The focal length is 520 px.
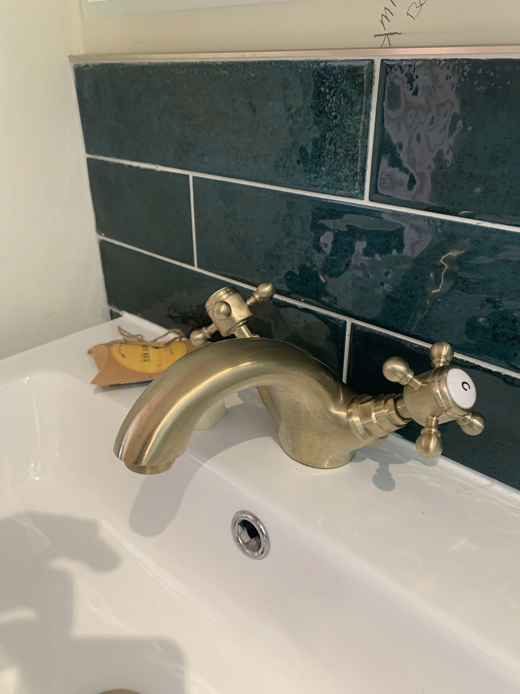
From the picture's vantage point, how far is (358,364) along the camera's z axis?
0.48 metres

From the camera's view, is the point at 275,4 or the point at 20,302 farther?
the point at 20,302

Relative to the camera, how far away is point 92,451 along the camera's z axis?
0.55 meters

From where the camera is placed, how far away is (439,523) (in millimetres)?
399

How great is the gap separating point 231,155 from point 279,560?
362mm

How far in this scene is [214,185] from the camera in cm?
52

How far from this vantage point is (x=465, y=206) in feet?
1.20

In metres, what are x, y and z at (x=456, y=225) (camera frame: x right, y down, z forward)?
(0.14, -0.09, 0.37)

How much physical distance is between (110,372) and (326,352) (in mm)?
229

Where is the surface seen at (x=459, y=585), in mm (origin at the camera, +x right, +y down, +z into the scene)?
(134, 159, 348)

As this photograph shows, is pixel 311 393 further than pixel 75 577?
No

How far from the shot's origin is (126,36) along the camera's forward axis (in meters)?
0.56

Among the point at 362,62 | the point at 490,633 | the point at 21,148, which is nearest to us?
the point at 490,633

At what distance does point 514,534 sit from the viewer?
1.28ft

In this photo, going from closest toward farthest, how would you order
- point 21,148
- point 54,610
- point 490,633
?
point 490,633 < point 54,610 < point 21,148

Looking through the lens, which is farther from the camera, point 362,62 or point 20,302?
point 20,302

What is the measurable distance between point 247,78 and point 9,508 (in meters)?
0.48

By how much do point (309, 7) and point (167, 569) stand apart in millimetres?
490

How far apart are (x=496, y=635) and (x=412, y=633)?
5 cm

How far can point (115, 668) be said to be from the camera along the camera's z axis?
42 centimetres

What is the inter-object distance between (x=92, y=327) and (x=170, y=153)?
0.26 metres

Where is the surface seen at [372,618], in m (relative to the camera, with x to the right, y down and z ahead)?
(0.08, 0.19, 0.36)

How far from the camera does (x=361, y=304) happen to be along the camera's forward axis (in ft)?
1.49
